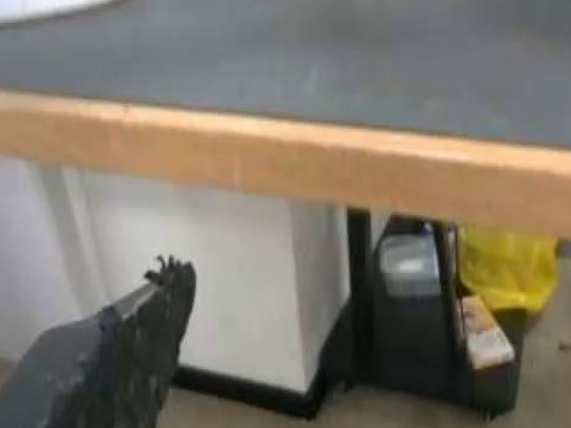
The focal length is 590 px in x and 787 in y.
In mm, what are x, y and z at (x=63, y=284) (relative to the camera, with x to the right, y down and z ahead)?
(-478, 120, 1388)

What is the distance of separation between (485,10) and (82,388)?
1.289 feet

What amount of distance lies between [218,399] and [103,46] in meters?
1.075

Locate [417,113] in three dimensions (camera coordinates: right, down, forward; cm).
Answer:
(6.3, -3.6, 27.5)

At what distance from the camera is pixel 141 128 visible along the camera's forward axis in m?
0.317

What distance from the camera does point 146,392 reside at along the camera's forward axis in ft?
0.361

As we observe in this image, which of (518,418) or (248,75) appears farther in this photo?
(518,418)

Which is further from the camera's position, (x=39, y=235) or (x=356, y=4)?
(x=39, y=235)

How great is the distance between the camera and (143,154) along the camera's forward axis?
32.2 cm

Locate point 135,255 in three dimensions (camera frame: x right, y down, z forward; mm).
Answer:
(-322, 72, 1370)

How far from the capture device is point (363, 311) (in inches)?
53.65

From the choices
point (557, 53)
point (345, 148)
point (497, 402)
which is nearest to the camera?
point (345, 148)

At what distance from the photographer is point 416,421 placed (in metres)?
1.257

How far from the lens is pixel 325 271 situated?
1336 mm

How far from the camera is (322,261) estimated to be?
1322 mm

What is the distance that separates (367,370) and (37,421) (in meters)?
1.262

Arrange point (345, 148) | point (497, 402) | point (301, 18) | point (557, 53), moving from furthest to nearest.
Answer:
1. point (497, 402)
2. point (301, 18)
3. point (557, 53)
4. point (345, 148)

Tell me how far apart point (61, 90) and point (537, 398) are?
1.182 meters

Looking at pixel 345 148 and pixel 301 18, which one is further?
pixel 301 18

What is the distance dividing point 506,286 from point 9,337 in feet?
4.071

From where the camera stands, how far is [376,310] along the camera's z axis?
141.2cm

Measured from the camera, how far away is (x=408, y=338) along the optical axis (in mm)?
1342
